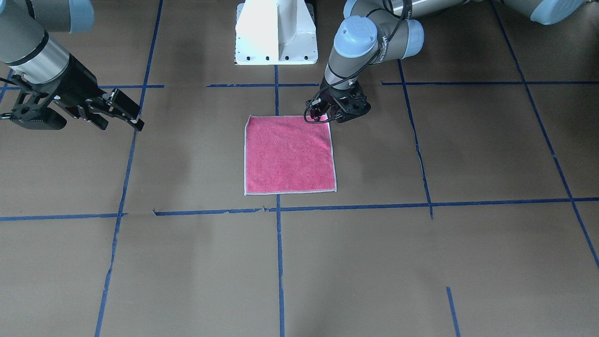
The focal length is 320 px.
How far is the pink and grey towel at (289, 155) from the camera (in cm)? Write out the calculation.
Edge pixels: (244, 155), (334, 155)
Physical size ~ 24.9 cm
Apparent size = 334 - 244 = 90 px
Distance = focal length * physical size / apparent size = 320 * 24.9 / 90 = 88.5 cm
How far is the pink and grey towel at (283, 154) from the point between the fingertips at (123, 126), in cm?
39.4
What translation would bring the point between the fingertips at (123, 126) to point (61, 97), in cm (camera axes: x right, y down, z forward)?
-2.6, -2.9, -13.6
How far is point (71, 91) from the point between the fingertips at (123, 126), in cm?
14.3
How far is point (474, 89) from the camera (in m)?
1.020
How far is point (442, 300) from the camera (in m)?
0.758
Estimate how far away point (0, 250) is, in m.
0.761
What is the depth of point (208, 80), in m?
0.991
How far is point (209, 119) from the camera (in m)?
0.937
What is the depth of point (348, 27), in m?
0.613
